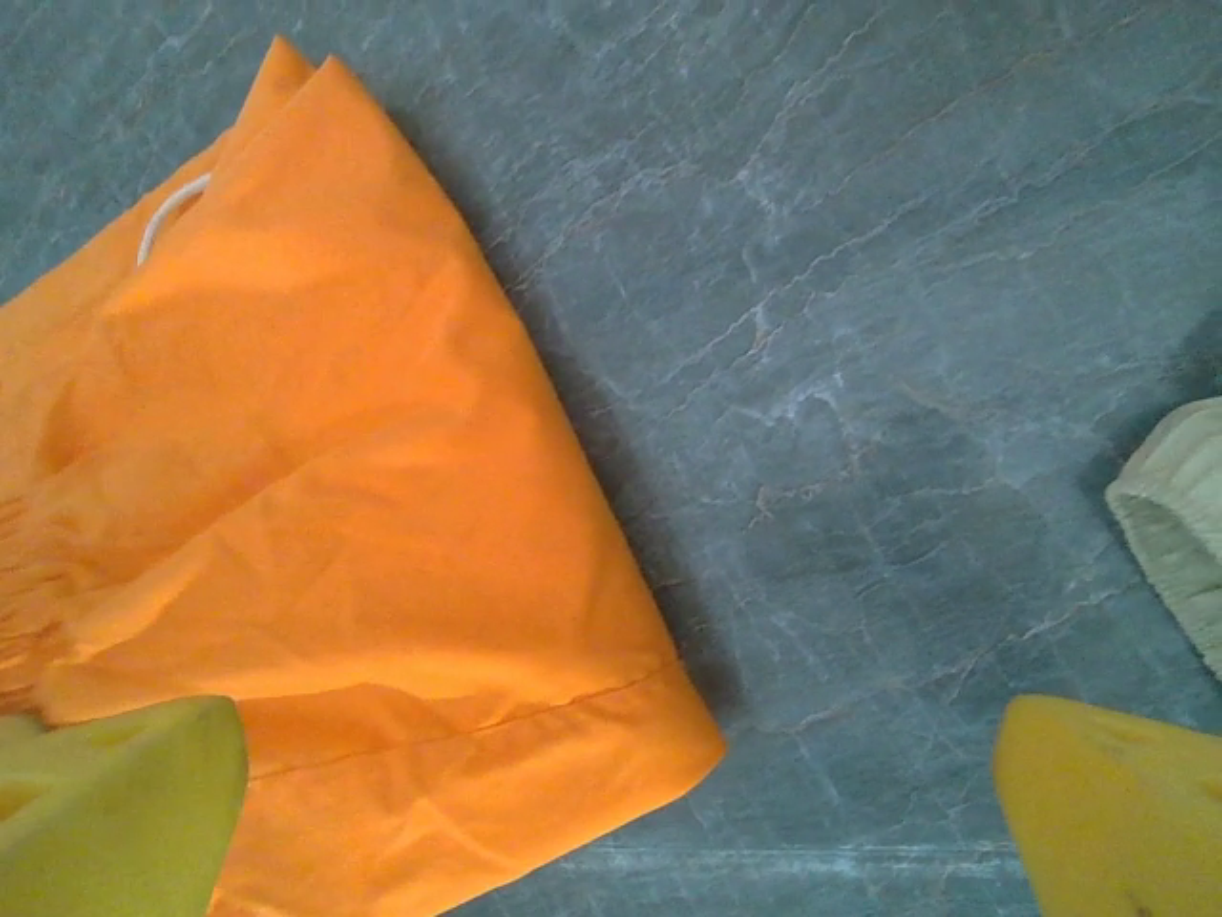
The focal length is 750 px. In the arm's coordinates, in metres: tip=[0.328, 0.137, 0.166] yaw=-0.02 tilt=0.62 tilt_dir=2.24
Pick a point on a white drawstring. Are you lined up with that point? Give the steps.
White drawstring: pixel (193, 190)
Spot straight below the gripper: (819, 571)
Offset right in the image: about -0.235 m
Offset up in the image: about 0.141 m
Image right, in the arm's axes = (cos(yaw), sin(yaw)) = (cos(-0.02), sin(-0.02)) = (1.000, -0.020)
Image up, in the arm's axes = (-sin(yaw), cos(yaw)) = (0.020, 1.000)
Move = offset right * image right + offset up * image up = -0.235 * (1.000, -0.020) + 0.141 * (0.020, 1.000) = (-0.232, 0.146) m
New position = tip + move = (0.328, 0.137) + (-0.232, 0.146) = (0.096, 0.283) m
Length of the move = sqrt((-0.232)^2 + 0.146^2) = 0.274 m
Lined up (within 0.02 m)? 0.274 >= 0.02, so no
